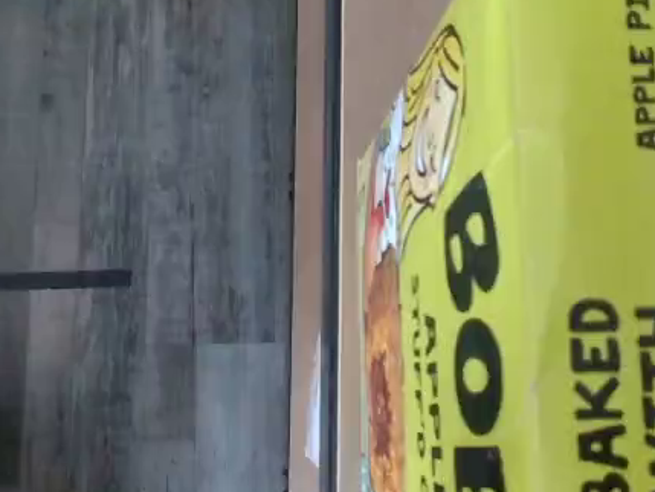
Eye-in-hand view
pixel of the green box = (x=602, y=262)
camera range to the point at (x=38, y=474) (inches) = 37.7
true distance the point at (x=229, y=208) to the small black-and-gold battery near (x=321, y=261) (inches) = No small black-and-gold battery in this image.
